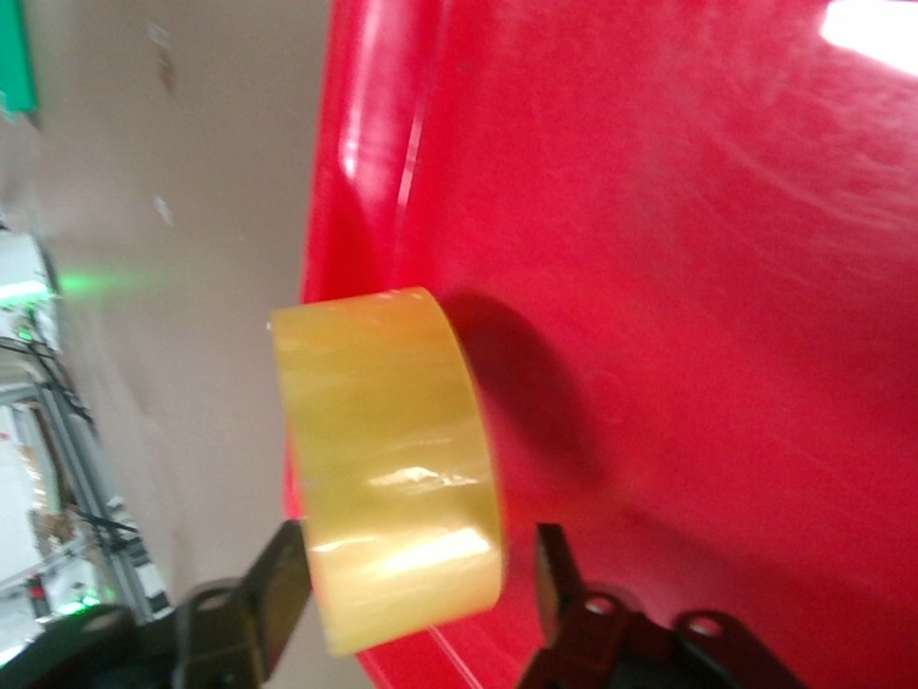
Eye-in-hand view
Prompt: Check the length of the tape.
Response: About 94 mm.

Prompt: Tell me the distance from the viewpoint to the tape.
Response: About 132 mm.

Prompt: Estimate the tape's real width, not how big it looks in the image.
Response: About 46 mm.

